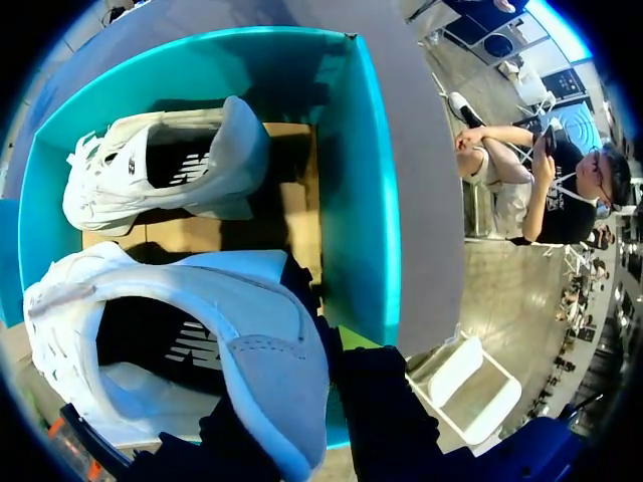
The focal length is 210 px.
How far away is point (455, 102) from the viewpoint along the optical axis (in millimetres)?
669

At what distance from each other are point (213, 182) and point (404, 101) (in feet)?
1.003

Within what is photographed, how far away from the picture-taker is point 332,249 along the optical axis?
195 millimetres

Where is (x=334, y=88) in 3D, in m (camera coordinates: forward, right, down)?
(0.150, 0.012, -0.138)

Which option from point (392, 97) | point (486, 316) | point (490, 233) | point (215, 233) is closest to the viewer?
point (215, 233)

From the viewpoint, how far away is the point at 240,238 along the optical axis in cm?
21.5

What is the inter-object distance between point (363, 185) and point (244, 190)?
0.091 metres

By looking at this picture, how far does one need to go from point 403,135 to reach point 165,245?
34.1 centimetres

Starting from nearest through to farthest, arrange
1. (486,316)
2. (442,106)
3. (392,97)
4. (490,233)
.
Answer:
(392,97) < (442,106) < (490,233) < (486,316)

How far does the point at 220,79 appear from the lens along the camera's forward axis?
0.124 metres

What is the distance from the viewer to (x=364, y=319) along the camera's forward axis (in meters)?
0.130

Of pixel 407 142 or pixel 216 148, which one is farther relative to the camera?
pixel 407 142

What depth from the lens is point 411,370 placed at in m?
1.234

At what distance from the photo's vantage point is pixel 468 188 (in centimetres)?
121.9

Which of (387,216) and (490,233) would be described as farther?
(490,233)

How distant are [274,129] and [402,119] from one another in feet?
0.611

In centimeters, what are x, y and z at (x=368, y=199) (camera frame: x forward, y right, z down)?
(11.7, 2.7, -2.7)

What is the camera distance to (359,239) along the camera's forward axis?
134 mm

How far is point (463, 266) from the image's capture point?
0.962 ft

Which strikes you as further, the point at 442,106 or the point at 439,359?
the point at 439,359

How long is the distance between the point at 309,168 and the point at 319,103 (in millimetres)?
74

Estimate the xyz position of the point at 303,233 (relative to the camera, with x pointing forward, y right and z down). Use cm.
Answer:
(22.7, -1.7, -1.3)

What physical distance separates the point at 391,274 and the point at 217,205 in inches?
6.05
